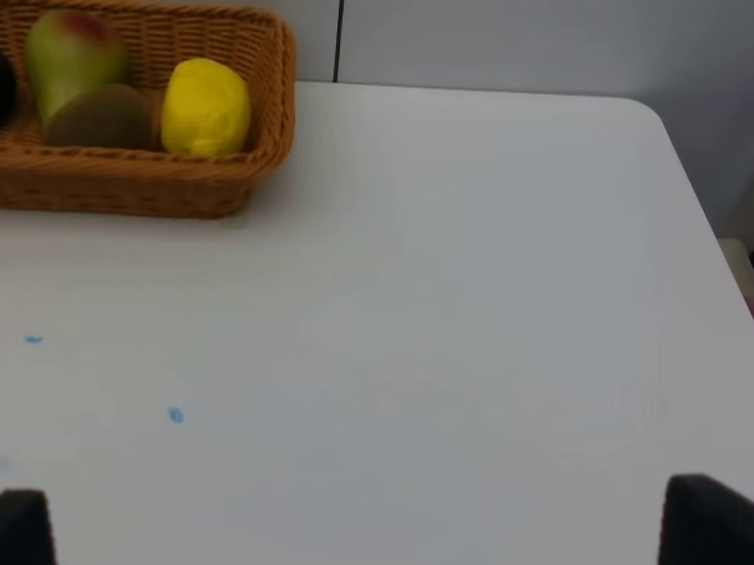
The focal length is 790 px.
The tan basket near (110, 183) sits 16.8 in from the gripper's fingertips.
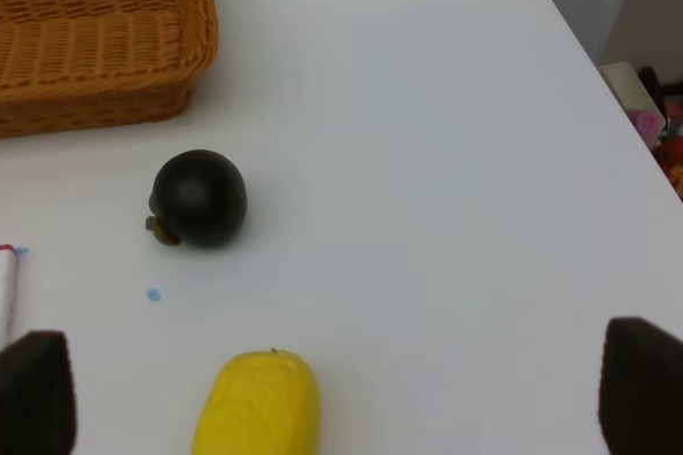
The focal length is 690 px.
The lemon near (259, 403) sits 9.0 in from the gripper's fingertips.
